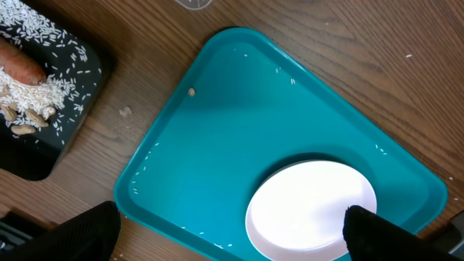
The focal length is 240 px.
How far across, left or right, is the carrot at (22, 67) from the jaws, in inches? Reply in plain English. The left/right gap between the gripper fingers and the carrot at (22, 67) measures 8.8 inches left.
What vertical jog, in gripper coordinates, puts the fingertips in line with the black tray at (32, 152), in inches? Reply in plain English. The up/down move of the end effector in its own frame that lines it up with the black tray at (32, 152) is 3.4 inches down.
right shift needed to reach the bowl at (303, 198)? Yep.
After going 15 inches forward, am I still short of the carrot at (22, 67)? Nope.
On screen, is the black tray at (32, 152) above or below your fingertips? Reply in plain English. The black tray at (32, 152) appears above the fingertips in the picture.
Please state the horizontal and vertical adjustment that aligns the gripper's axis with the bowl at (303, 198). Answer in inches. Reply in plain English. Aligning the claw with the bowl at (303, 198) in gripper coordinates takes 4.1 inches right and 6.6 inches down.
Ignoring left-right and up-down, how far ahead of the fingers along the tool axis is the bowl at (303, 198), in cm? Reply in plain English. The bowl at (303, 198) lies ahead of the gripper tips, along the gripper axis, by 19.6 centimeters.
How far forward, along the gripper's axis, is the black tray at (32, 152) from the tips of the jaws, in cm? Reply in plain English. Depth-wise, along the approach, the black tray at (32, 152) lies in front of the fingers by 18.9 centimeters.
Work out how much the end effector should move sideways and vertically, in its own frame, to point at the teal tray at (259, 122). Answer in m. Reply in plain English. Aligning the claw with the teal tray at (259, 122) in the tool frame takes 0.035 meters right and 0.050 meters down.
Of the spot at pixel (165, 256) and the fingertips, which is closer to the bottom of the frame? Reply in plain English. The spot at pixel (165, 256) is nearer the bottom of the frame than the fingertips.
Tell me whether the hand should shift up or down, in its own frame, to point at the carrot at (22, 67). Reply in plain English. In the end effector's frame, the vertical direction toward the carrot at (22, 67) is up.
